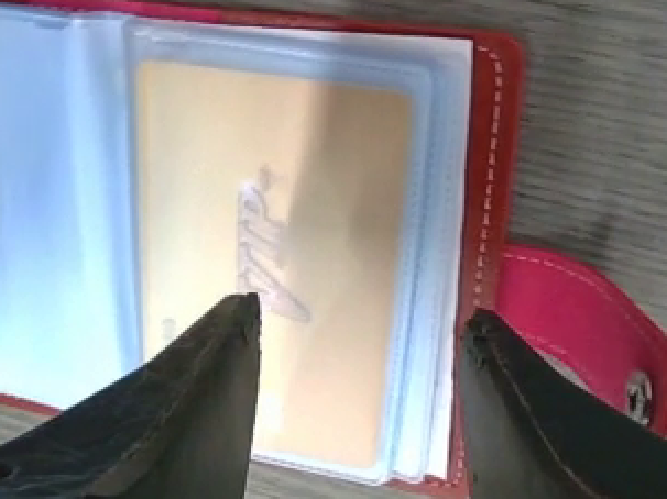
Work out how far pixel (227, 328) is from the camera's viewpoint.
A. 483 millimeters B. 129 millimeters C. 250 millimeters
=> B.
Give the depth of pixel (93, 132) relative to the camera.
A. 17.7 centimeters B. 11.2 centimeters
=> A.
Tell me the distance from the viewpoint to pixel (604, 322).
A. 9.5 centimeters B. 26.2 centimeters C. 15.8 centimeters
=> C.
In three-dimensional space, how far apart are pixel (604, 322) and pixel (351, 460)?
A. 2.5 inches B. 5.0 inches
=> A.
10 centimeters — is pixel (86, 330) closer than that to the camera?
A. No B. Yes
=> A.
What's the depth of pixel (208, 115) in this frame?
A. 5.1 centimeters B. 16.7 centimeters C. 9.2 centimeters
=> B.
